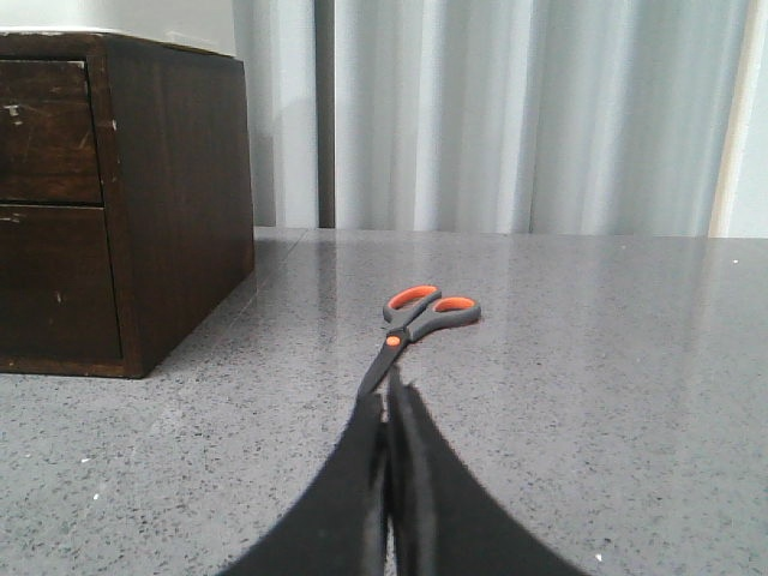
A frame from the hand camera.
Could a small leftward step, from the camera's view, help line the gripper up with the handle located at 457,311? no
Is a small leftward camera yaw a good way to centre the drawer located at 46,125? yes
